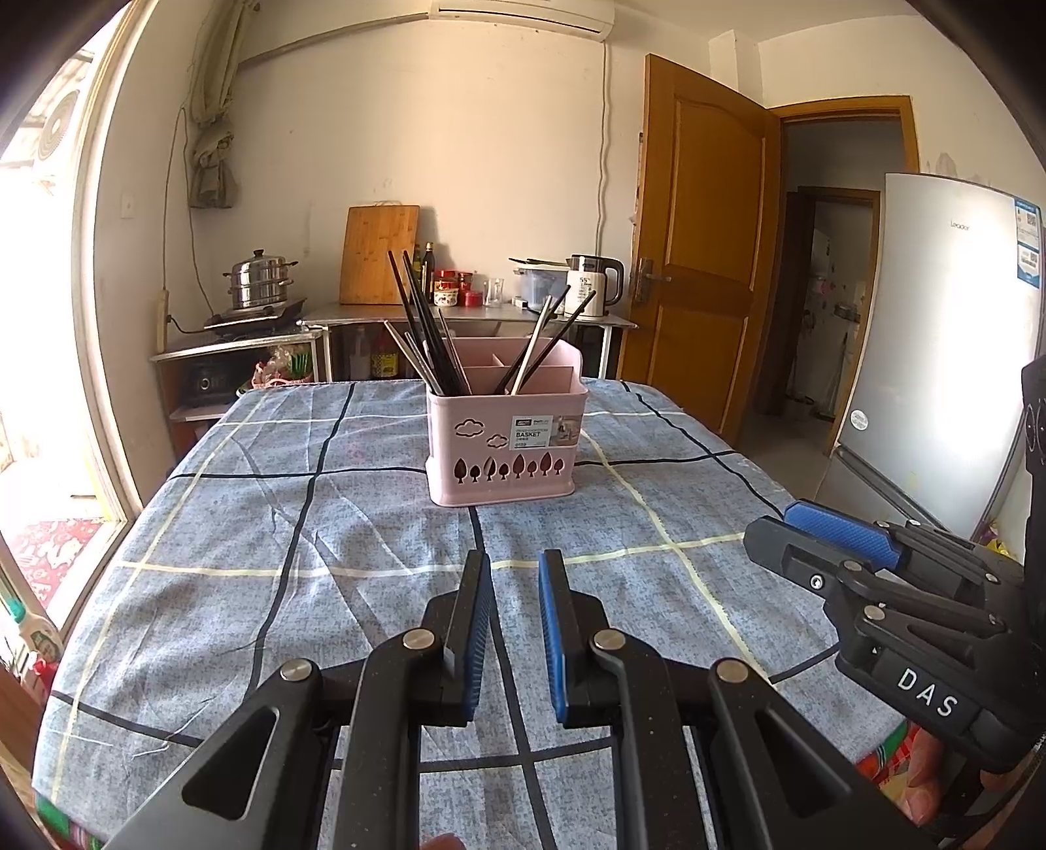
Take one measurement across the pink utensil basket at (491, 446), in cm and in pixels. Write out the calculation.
Real span ≈ 17.4 cm
Edges: (506, 337), (506, 501)
Apparent span = 501 - 337 = 164 px
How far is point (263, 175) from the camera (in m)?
1.164
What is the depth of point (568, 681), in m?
0.069
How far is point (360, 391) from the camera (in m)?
0.621
